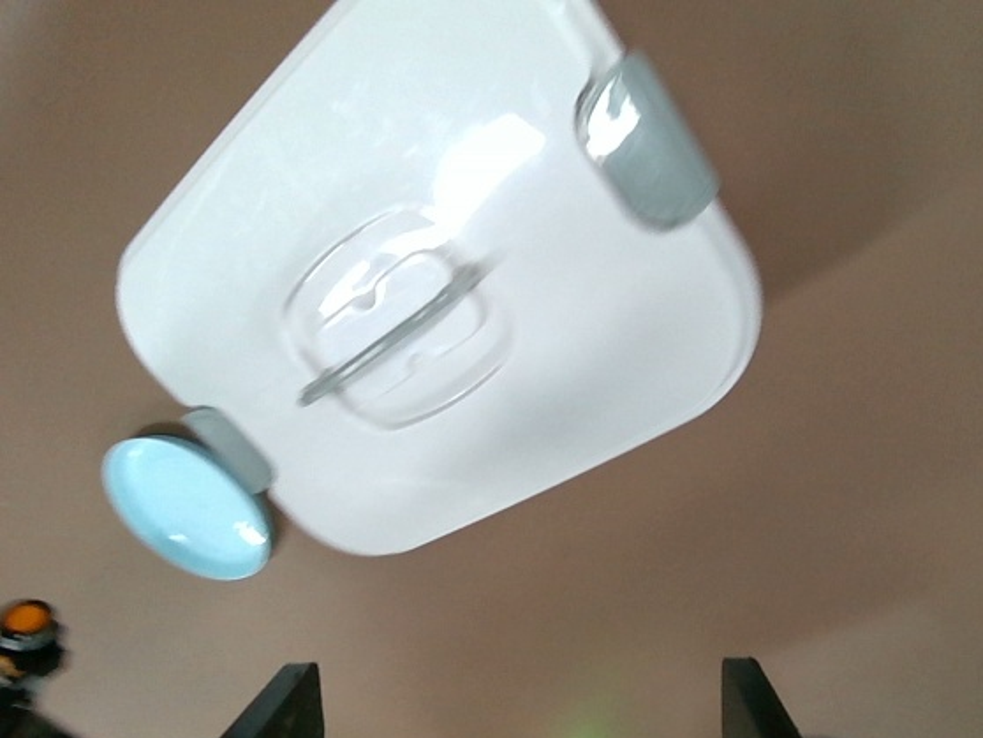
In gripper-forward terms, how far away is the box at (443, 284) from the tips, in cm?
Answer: 17.8 cm
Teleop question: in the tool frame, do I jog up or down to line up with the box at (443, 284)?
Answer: up
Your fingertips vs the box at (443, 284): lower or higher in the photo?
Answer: lower
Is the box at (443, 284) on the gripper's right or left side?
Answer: left
